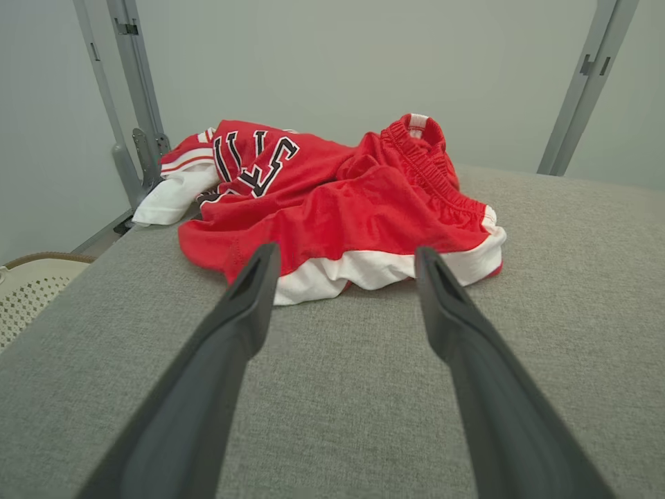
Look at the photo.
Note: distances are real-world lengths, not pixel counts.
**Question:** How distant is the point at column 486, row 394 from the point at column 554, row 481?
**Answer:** 0.6 inches

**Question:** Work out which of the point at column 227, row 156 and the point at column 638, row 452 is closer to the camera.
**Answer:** The point at column 638, row 452

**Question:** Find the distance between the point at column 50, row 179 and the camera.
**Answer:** 25.1 inches

